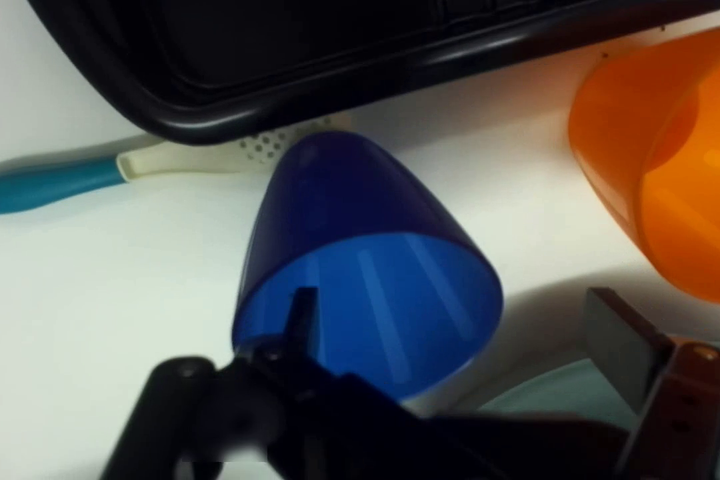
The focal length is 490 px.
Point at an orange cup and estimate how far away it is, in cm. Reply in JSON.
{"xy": [625, 127], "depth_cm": 13.7}
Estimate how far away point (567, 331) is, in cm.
24.0
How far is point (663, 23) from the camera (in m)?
0.148
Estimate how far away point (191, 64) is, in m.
0.182
